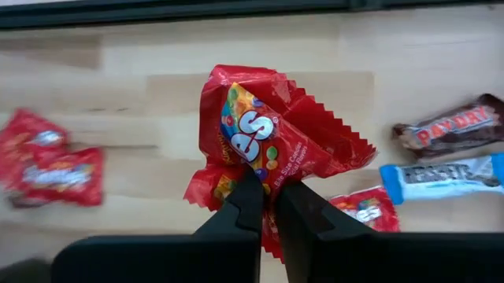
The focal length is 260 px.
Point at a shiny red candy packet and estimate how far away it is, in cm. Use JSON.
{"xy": [272, 130], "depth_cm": 9.3}
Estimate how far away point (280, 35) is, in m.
0.237
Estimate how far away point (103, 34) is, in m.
0.273
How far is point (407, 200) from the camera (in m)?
0.211
